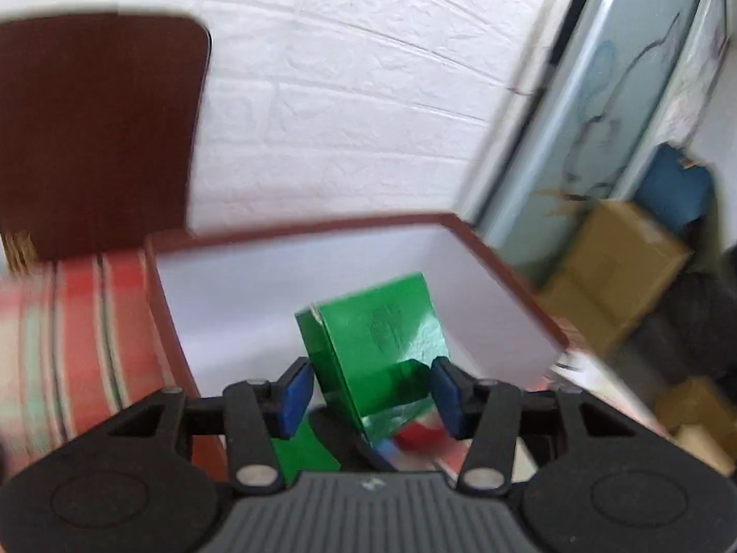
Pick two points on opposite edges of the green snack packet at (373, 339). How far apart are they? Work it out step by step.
True size ≈ 5.3 cm
Opposite edges: (358, 293), (403, 425)
Size in the image = sqrt((403 - 358)^2 + (425 - 293)^2) = 139 px
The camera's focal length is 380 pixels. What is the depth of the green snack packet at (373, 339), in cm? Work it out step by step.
Depth = focal length * true size / size in the image = 380 * 5.3 / 139 = 14.5 cm
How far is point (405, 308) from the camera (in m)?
0.148
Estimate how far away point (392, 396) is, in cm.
13.4
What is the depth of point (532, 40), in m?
0.507
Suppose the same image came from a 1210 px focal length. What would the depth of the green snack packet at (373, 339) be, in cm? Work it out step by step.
Depth = focal length * true size / size in the image = 1210 * 5.3 / 139 = 46.1 cm
